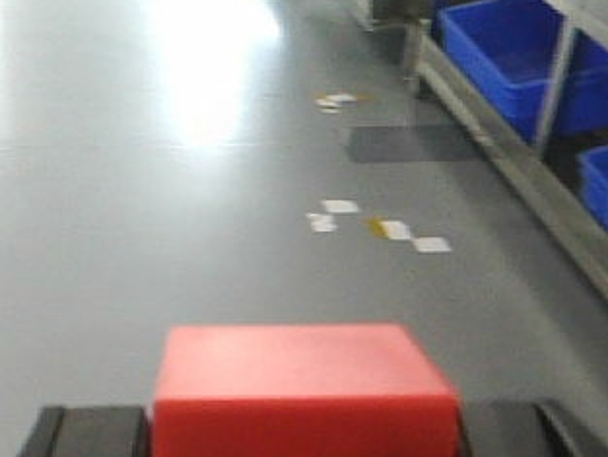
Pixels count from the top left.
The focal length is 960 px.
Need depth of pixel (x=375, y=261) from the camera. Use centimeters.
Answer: 190.1 cm or so.
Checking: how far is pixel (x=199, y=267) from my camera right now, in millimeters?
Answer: Estimated at 1818 mm.
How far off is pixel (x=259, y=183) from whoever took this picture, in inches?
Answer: The camera is 82.2 in from pixel (x=259, y=183).
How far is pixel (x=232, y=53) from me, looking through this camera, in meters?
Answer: The depth is 2.644 m.
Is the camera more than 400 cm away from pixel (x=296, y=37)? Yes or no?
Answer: No.
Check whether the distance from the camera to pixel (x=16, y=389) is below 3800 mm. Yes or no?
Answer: Yes.
